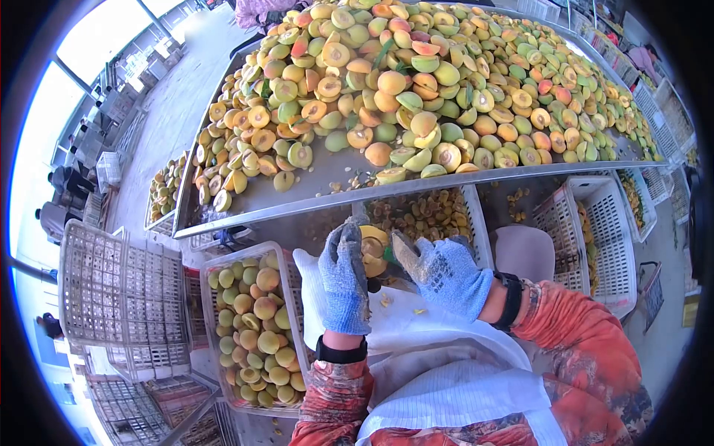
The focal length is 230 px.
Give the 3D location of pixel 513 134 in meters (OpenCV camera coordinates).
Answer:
(0.383, -0.236, 0.440)

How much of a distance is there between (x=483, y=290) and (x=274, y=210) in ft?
1.404

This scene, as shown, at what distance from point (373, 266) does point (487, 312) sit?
0.497 feet

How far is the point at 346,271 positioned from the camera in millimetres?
248

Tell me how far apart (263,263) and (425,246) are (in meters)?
0.540

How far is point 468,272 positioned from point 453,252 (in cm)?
3.0

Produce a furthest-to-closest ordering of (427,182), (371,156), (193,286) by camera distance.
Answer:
(193,286)
(371,156)
(427,182)

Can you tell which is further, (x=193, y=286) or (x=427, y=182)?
(x=193, y=286)

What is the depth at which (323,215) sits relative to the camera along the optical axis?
2.967 feet

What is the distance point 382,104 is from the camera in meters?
0.465

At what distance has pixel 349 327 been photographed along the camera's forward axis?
244mm

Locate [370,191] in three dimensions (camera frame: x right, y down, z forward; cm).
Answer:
(2.2, -7.2, 44.2)

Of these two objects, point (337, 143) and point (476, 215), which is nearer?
point (337, 143)

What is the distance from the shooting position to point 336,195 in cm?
45.9

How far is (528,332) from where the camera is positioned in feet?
0.674

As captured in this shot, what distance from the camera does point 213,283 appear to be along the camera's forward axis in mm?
665

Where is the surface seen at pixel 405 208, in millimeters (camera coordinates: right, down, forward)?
(145, -65, 714)

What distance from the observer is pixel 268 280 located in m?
0.602

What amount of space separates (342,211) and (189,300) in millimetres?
715

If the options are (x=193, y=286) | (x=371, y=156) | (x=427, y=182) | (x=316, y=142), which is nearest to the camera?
(x=427, y=182)

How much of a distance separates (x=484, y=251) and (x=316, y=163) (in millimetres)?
498

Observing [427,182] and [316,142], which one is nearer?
[427,182]

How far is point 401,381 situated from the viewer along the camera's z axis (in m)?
0.281
